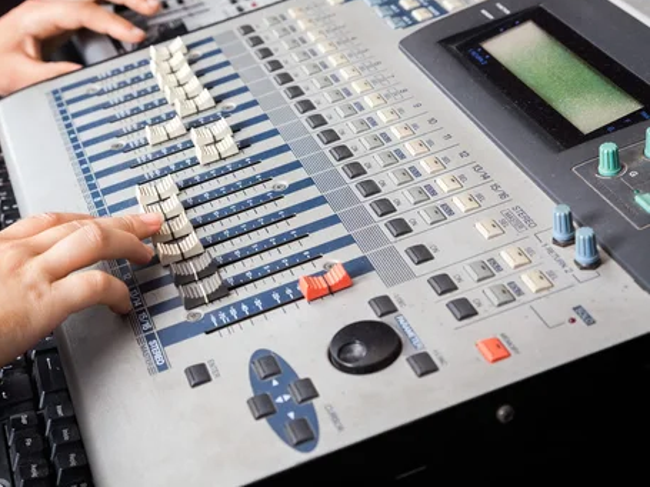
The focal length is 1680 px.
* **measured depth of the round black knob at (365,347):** 0.920 m
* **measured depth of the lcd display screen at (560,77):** 1.046 m
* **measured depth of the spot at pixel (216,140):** 1.088 m
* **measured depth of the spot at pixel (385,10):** 1.165 m
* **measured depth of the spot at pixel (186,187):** 1.067 m
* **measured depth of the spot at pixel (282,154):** 1.070 m
